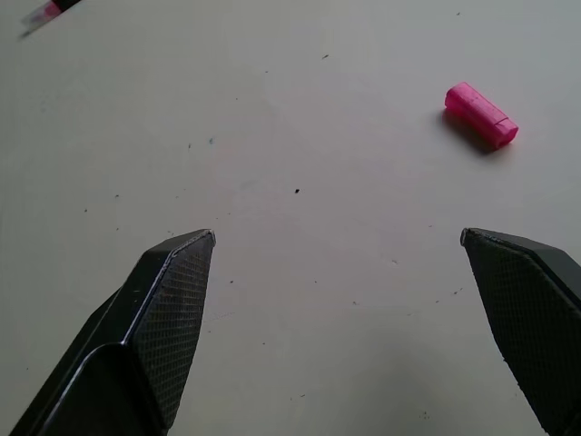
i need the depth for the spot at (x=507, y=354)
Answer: 8.0 centimetres
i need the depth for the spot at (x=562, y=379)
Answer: 6.3 centimetres
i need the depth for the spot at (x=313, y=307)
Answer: 12.9 centimetres
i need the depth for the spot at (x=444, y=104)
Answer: 16.5 centimetres
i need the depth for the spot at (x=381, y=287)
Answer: 12.5 centimetres
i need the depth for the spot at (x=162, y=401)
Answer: 6.5 centimetres
